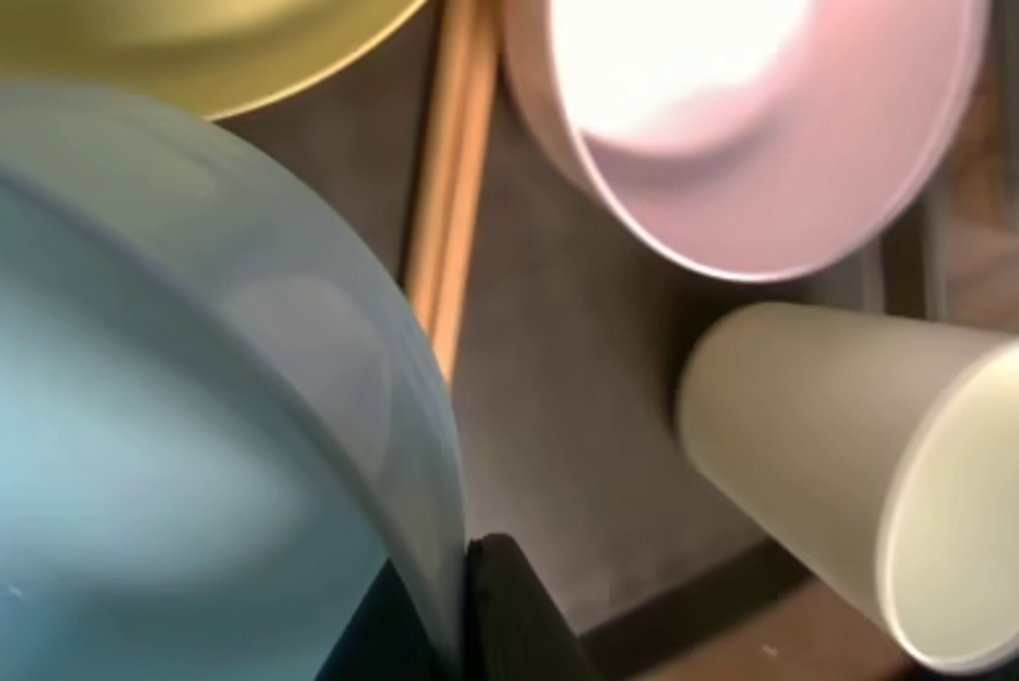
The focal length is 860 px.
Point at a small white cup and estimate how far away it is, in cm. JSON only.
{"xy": [910, 443], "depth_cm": 17.2}
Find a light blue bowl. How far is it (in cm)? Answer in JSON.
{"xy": [30, 445], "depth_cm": 14.2}
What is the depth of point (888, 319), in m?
0.211
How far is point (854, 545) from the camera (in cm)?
18.1
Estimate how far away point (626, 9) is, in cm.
22.2
